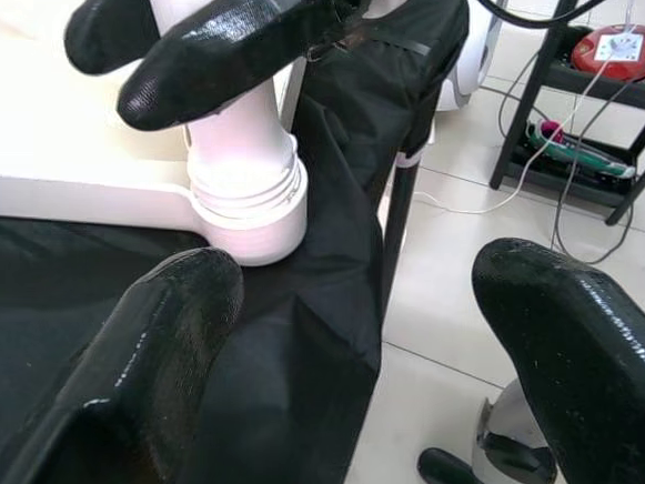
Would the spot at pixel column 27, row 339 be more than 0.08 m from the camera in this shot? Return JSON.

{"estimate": true}

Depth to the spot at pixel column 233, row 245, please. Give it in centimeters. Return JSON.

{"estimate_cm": 19.6}

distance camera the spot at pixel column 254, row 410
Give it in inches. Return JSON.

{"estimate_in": 7.3}

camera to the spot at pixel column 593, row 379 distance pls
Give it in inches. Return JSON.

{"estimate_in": 2.5}

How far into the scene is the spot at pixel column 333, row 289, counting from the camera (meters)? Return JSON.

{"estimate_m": 0.224}

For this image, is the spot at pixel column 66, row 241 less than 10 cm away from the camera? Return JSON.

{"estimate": false}

